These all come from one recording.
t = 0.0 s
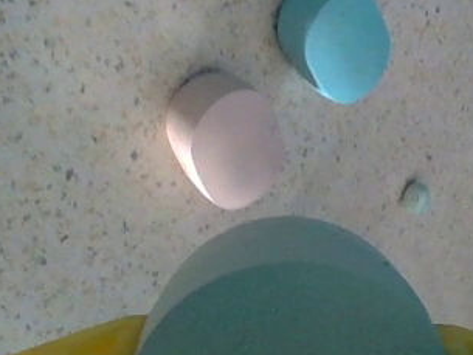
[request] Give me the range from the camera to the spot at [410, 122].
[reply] Looks like 13.8 inches.
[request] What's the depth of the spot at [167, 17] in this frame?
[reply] I'd say 8.6 inches.
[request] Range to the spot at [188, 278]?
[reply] Looks like 3.0 inches.
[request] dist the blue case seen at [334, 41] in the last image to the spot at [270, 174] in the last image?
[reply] It's about 2.4 inches.
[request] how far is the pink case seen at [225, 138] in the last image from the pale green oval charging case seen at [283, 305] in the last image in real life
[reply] Just about 6.4 inches.
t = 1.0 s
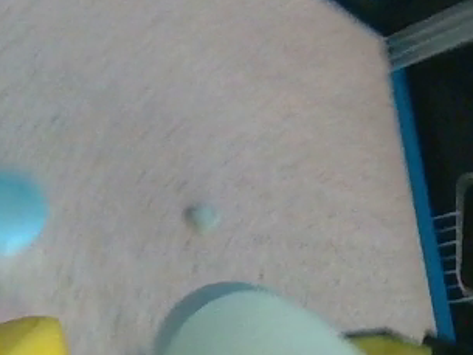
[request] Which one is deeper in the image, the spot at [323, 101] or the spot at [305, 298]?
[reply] The spot at [323, 101] is farther.
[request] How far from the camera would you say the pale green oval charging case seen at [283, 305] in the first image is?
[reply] I'd say 2.8 inches.
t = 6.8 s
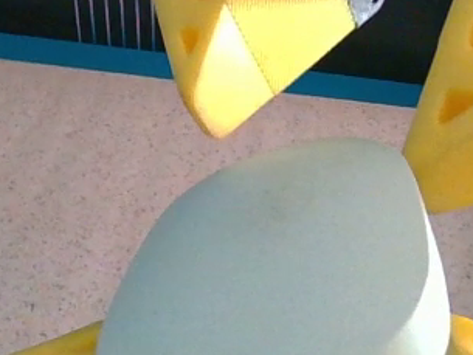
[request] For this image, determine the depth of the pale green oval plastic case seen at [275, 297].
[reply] I'd say 2.6 inches.
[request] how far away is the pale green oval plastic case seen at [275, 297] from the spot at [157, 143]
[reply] Straight line: 20.9 inches.
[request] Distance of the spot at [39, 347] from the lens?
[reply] About 3.0 inches from the camera.
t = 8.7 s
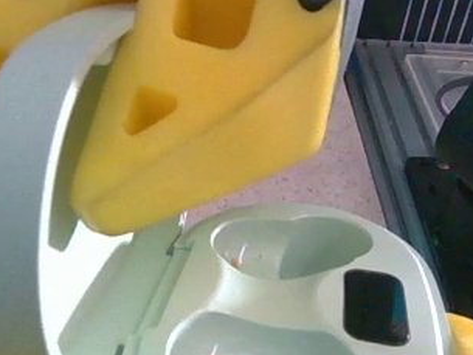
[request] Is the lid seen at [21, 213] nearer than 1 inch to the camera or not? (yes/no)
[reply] no
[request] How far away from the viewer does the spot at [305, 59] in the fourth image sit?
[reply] I'd estimate 2.5 inches.
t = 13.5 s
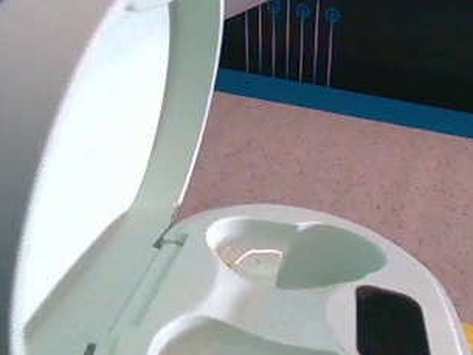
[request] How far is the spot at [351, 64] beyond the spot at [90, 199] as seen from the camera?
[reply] It's 25.1 inches deeper.
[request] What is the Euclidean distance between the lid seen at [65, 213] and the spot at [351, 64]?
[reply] That's roughly 26.7 inches.
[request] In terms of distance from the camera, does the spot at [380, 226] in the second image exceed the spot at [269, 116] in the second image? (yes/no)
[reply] yes
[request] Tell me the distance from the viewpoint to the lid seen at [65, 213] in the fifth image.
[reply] Estimated at 2.9 inches.
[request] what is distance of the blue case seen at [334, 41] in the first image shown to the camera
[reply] It's about 9.4 inches away.
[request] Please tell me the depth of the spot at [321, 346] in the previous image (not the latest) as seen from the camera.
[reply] Maybe 2.7 inches.
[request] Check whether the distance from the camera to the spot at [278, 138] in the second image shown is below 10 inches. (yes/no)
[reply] no
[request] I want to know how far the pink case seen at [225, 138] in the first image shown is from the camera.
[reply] Maybe 9.1 inches.
